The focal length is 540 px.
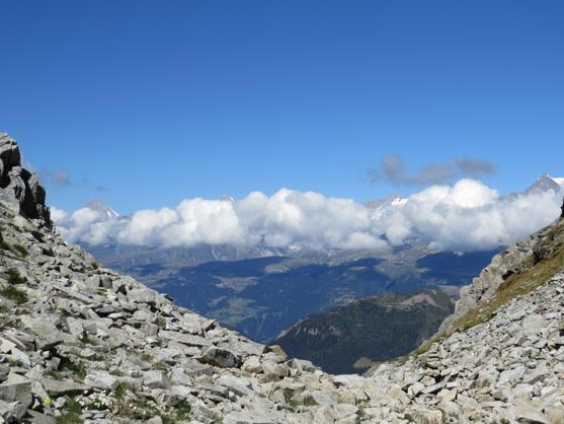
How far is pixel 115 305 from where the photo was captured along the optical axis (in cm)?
3045

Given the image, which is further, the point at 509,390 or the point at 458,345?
the point at 458,345

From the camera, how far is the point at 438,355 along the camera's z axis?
49.4 meters

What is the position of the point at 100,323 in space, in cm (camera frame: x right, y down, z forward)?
(-876, 536, 2664)

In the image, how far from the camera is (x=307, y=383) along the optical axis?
2768 centimetres

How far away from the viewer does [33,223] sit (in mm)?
42172

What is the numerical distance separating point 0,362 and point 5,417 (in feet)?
14.4

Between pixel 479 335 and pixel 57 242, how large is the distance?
3559cm

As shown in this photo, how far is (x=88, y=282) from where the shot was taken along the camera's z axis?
3351 centimetres

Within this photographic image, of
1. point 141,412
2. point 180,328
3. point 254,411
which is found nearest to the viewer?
point 141,412

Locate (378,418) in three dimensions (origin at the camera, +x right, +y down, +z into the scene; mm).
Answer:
(4098, 8761, 23237)

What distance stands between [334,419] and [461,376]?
1211 cm

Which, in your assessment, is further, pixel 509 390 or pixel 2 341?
pixel 509 390

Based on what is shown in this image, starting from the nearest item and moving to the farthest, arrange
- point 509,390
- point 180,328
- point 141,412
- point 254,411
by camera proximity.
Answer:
point 141,412 < point 254,411 < point 509,390 < point 180,328

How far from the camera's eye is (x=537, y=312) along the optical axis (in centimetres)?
4141

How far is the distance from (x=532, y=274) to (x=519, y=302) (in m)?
16.2

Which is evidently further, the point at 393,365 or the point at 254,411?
the point at 393,365

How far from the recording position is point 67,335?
74.4ft

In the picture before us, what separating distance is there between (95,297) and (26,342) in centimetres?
1095

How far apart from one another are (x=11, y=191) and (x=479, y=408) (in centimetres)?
3816

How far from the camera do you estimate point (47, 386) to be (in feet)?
54.6

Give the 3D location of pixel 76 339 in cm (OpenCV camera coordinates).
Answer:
(-846, 523, 2272)

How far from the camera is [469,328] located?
187ft
